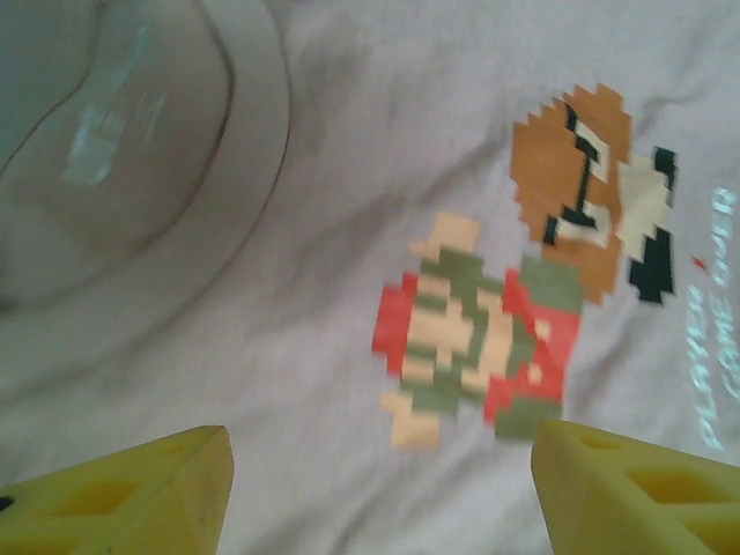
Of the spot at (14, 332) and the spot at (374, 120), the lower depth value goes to the spot at (14, 332).
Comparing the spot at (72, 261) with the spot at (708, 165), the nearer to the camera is the spot at (72, 261).
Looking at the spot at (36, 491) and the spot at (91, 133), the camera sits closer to the spot at (36, 491).
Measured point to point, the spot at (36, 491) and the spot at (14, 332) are 9 centimeters apart.
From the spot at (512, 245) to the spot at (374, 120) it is 8 centimeters.
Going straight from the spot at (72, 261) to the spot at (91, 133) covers 4 centimeters.
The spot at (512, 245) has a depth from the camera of 20 centimeters.
